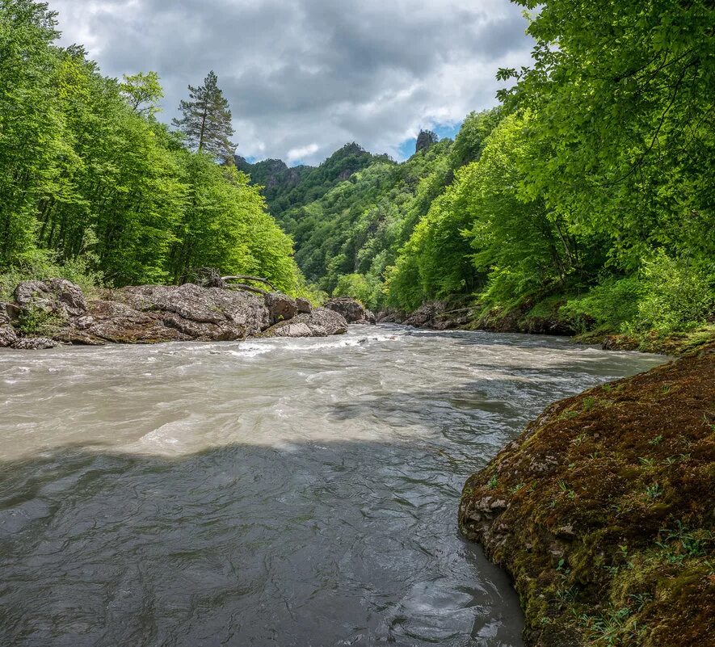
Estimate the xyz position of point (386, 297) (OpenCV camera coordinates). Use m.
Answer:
(4.42, -3.92, 62.62)

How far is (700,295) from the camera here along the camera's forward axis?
11.1 metres

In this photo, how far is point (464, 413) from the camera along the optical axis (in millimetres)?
6594

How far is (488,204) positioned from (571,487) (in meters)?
25.0

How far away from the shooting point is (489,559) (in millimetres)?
2857

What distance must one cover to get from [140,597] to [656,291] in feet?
46.7

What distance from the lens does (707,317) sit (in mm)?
12625

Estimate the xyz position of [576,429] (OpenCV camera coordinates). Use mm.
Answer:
(1784, 862, 3361)

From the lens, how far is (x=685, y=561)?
1884 mm

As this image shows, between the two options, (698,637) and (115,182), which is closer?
(698,637)

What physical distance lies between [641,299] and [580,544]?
16.6 meters

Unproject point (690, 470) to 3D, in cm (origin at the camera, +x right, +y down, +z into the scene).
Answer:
(187, 83, 232)

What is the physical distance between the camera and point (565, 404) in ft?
14.0

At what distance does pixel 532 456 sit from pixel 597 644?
1479 millimetres

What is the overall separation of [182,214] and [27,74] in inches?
393

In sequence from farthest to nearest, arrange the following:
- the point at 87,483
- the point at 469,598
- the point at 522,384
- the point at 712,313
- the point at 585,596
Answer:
1. the point at 712,313
2. the point at 522,384
3. the point at 87,483
4. the point at 469,598
5. the point at 585,596

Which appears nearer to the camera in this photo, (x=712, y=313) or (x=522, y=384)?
(x=522, y=384)

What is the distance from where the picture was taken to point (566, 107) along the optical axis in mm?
5629

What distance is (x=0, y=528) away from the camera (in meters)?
3.20

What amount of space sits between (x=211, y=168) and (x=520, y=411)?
97.5 feet

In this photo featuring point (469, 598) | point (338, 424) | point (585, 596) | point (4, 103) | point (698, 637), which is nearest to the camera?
point (698, 637)

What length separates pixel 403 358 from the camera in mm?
13742

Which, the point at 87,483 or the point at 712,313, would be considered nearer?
the point at 87,483
